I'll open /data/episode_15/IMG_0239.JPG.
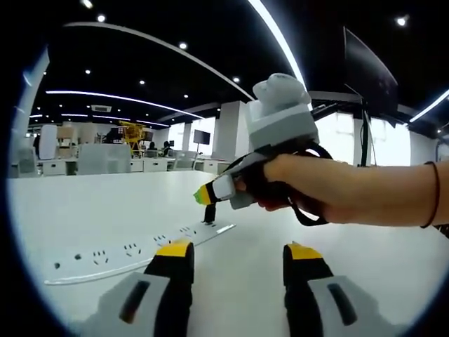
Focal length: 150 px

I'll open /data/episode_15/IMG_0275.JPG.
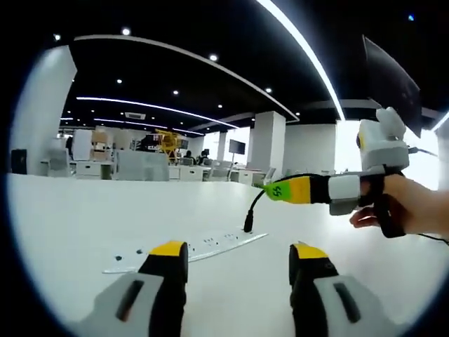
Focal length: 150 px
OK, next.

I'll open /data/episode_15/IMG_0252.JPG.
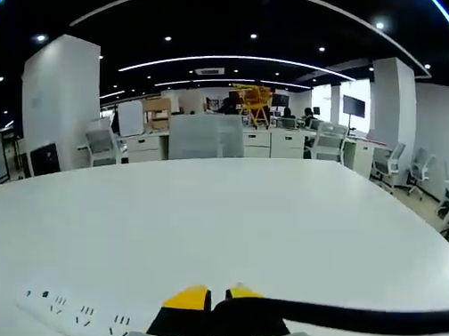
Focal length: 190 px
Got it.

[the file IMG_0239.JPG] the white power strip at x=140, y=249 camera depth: 0.13 m
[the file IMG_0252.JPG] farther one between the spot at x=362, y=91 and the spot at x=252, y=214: the spot at x=362, y=91
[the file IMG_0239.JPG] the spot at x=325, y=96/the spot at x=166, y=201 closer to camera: the spot at x=166, y=201
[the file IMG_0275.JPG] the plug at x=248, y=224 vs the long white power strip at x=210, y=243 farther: the plug
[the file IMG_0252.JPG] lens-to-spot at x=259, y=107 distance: 2.15 m
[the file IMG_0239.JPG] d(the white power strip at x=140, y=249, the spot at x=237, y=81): 3.61 m
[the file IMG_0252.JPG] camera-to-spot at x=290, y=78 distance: 5.30 m
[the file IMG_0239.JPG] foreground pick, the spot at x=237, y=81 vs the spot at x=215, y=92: the spot at x=237, y=81
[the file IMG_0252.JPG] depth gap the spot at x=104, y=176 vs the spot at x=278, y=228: 0.26 m
